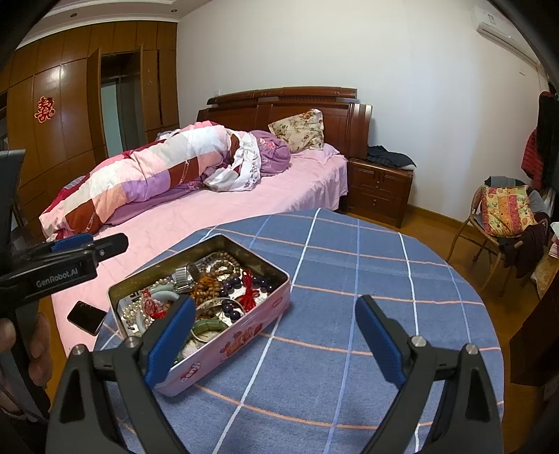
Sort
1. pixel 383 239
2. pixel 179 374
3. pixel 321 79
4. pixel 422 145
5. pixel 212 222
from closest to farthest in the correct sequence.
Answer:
pixel 179 374 < pixel 383 239 < pixel 212 222 < pixel 422 145 < pixel 321 79

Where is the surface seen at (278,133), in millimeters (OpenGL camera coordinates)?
(51, 878, -1642)

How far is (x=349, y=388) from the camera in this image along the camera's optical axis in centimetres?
16.8

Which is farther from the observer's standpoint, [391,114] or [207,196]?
[391,114]

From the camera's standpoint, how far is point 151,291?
9.84 inches

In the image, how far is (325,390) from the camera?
17.0 cm

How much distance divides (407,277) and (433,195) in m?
1.86

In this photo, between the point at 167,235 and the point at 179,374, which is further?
the point at 167,235

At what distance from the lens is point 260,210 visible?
2.708 ft

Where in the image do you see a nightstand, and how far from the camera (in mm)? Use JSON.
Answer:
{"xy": [381, 189], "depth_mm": 1464}

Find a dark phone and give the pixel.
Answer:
[86,317]

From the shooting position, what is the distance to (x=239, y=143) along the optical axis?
110.6 cm

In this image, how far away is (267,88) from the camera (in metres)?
1.86

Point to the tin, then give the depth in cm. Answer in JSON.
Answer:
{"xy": [245, 335], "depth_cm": 21.1}

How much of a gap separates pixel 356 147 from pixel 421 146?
0.64 meters

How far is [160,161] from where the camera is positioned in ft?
2.69

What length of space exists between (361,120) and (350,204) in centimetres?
71.4

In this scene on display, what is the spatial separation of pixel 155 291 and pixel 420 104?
2.10 meters

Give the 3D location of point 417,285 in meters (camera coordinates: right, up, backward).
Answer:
(0.224, -0.071, -0.272)

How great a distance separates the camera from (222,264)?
1.069 ft
